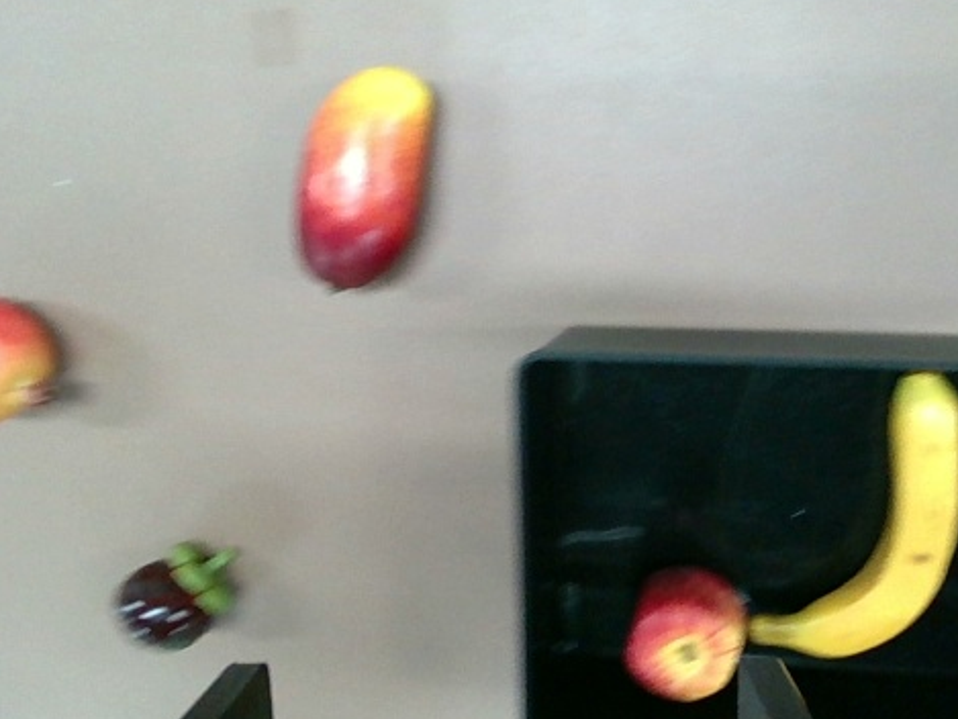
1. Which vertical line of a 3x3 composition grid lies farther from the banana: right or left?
Left.
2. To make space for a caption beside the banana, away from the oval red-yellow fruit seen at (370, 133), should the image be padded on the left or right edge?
Right.
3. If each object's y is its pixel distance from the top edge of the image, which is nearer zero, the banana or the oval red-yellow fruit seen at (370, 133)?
The oval red-yellow fruit.
